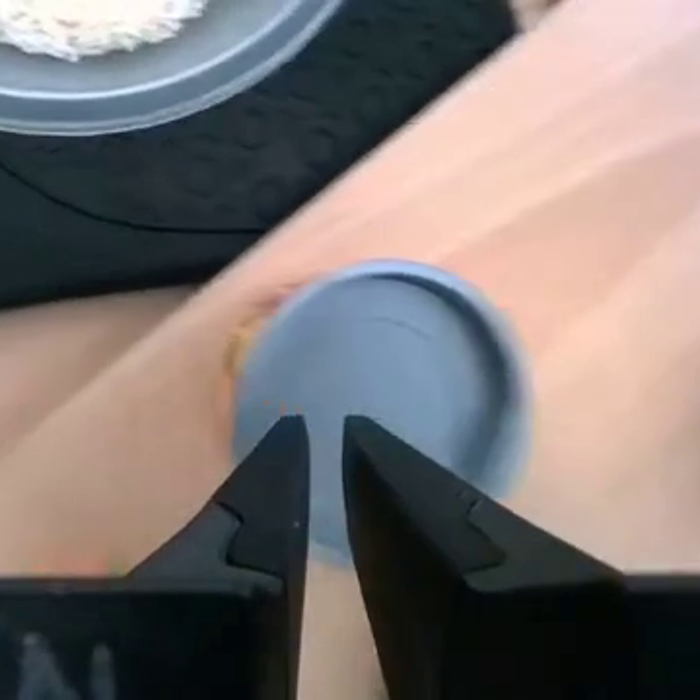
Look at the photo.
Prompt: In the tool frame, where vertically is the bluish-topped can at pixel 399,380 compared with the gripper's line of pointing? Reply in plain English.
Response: That's 0.1 cm up, gripper frame.

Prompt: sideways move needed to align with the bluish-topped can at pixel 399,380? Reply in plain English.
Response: 1.9 cm to the right, more or less.

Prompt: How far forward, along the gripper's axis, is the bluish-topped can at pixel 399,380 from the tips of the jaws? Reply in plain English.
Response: Close to 3.1 cm.

